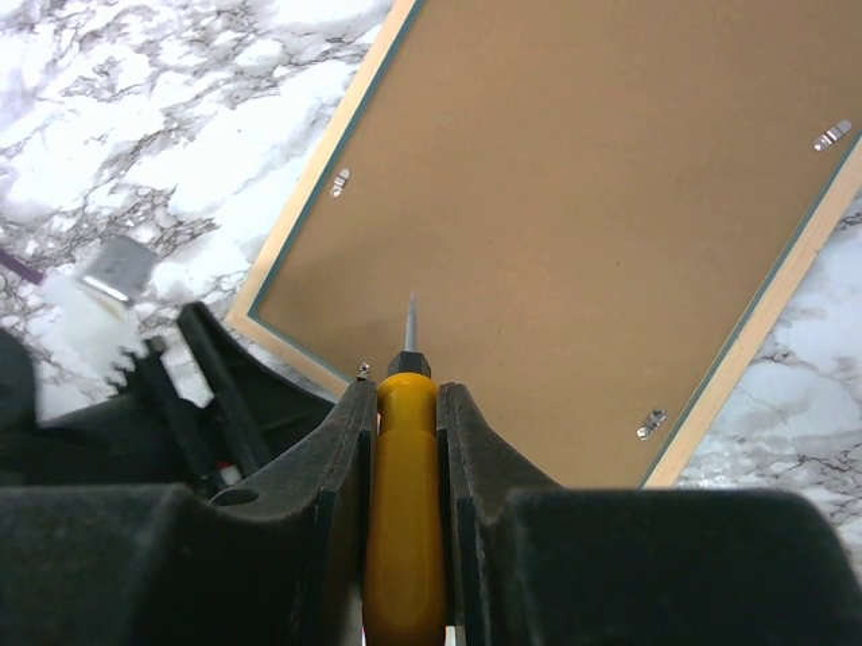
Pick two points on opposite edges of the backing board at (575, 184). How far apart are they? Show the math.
Actual size ≈ 34.5 cm
Opposite edges: (361, 69), (787, 298)
Size in the image = √((787 − 361)² + (298 − 69)²) = 484 px
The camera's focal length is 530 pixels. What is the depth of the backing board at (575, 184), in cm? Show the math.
Distance = focal length × actual size ÷ size in the image = 530 × 34.5 ÷ 484 = 37.8 cm
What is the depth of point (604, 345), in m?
0.357
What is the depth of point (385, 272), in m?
0.399
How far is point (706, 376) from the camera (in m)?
0.344
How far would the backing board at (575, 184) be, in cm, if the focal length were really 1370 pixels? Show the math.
Distance = focal length × actual size ÷ size in the image = 1370 × 34.5 ÷ 484 = 97.7 cm
